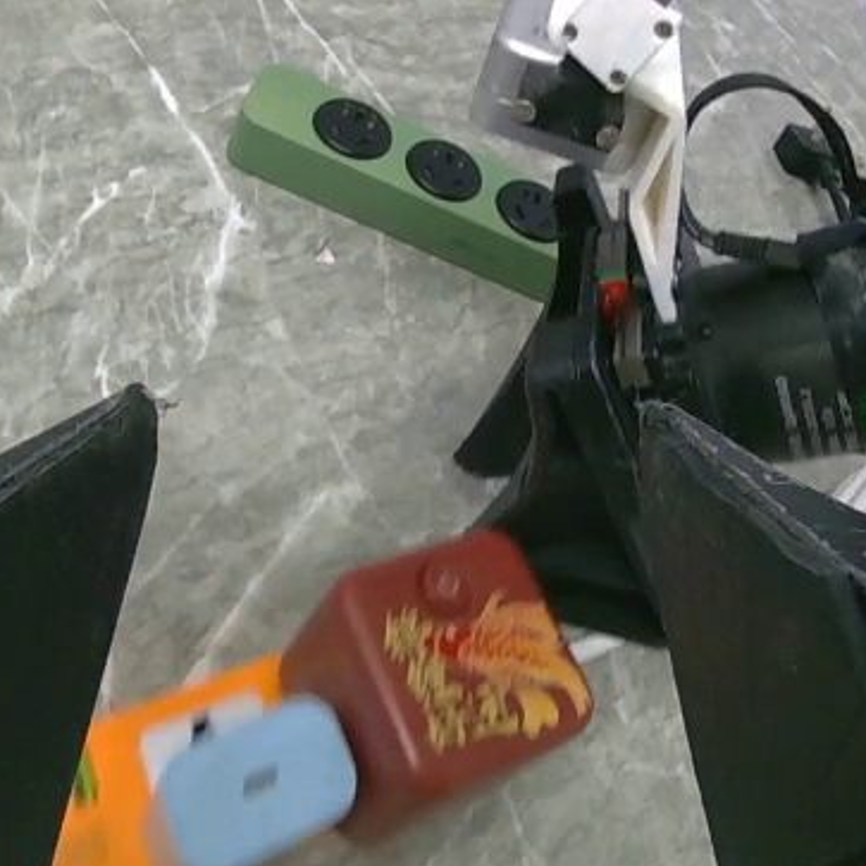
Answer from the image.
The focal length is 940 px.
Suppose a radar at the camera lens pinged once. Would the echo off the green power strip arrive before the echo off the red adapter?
no
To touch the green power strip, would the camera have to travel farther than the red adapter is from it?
yes
